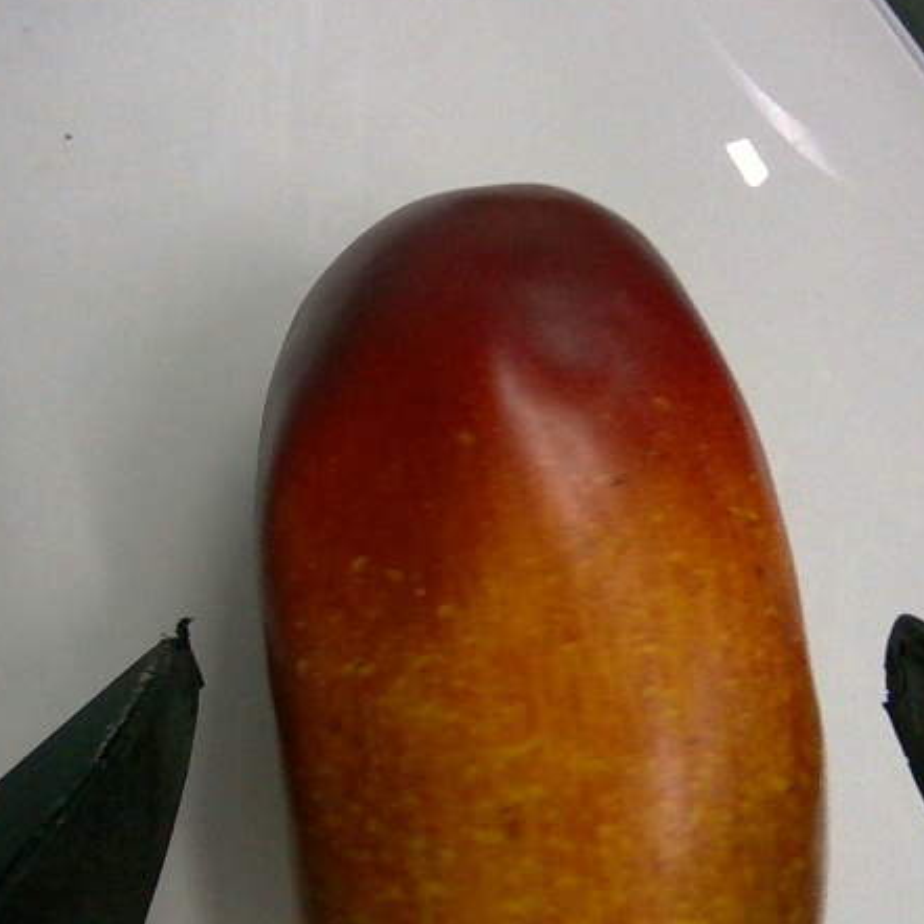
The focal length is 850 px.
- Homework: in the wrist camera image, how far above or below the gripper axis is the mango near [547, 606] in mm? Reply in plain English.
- Approximately 24 mm up.
